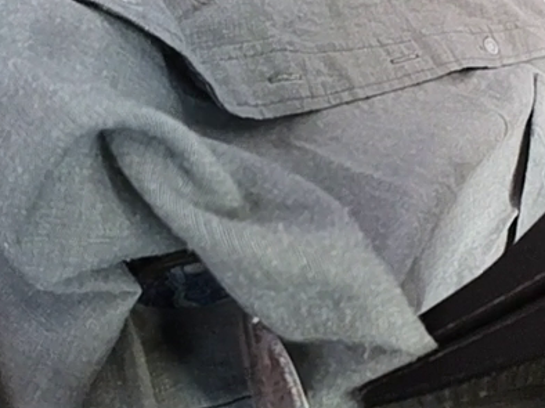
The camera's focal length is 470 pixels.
The real-world distance between the brooch at pixel <282, 397> and the spot at <177, 310> is approximately 0.065 m.
The real-world distance between the spot at <306, 302> and the spot at <262, 100> is approximately 0.105 m.
The real-world distance between the spot at <437, 58> and the spot at <15, 233> is approximately 0.235 m.
The real-world distance between the spot at <314, 212> and the spot at <509, 140> is approximately 0.195 m.
In camera coordinates, the spot at <15, 233> has a depth of 0.072 m.
